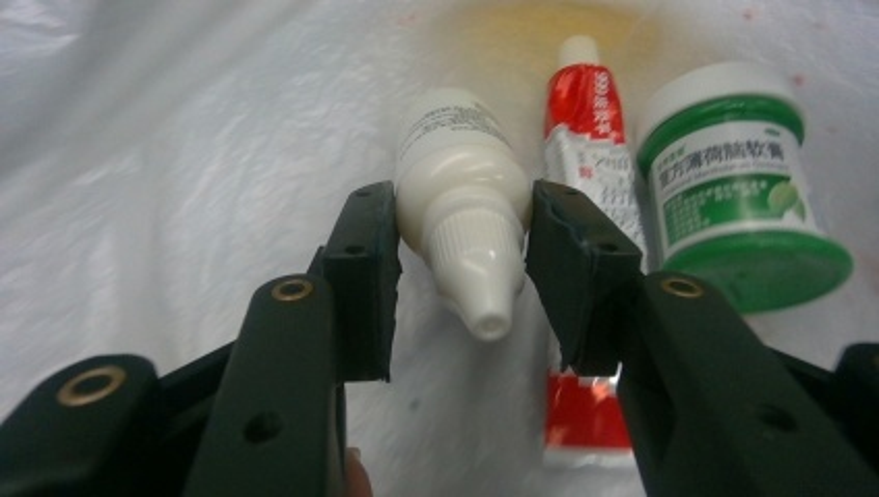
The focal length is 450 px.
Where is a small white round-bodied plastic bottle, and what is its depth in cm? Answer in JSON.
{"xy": [463, 181], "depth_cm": 10.0}
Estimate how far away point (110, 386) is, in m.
0.055
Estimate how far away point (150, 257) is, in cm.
13.2
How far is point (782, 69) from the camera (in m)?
0.167
